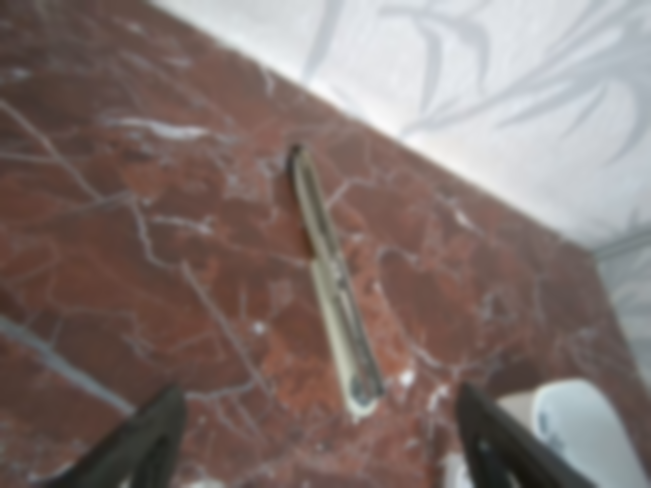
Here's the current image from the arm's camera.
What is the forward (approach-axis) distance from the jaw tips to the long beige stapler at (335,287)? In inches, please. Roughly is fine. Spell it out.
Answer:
Seven inches.
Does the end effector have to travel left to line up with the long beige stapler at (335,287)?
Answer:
No.
